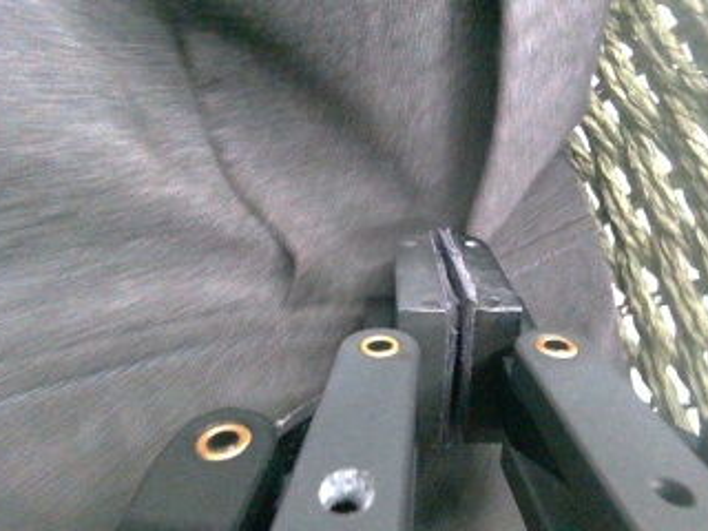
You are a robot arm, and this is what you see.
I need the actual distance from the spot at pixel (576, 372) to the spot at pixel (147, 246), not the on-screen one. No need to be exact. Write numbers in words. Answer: four inches
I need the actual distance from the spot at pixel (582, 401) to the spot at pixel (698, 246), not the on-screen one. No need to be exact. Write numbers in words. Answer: three inches
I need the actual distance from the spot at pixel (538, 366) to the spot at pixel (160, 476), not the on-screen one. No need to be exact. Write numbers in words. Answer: two inches
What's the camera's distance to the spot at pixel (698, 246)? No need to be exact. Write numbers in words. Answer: four inches
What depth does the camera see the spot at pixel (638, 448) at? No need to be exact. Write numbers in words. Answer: two inches
